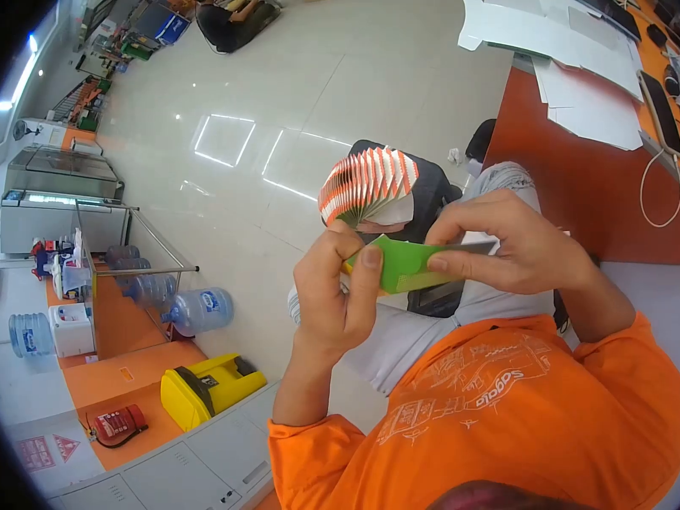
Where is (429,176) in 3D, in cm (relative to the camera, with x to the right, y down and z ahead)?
(23.6, -21.2, 64.8)

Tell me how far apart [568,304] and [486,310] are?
0.295 meters

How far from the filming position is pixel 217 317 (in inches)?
55.10

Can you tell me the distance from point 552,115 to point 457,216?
0.801ft

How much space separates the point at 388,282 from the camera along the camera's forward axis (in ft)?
0.663

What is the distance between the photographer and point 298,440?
274mm

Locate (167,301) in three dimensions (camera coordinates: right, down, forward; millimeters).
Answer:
(-1301, 339, 1622)

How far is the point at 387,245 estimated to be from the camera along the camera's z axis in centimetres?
19.1

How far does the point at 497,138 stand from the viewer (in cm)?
48.7

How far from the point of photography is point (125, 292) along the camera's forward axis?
1.428 metres

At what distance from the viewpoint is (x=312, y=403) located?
0.946 feet

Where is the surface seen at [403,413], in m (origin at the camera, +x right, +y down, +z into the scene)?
(0.078, 0.208, 0.288)

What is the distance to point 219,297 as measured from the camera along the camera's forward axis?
4.669 feet

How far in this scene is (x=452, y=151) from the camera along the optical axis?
1.028 meters

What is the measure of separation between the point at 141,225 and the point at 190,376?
6.184 ft
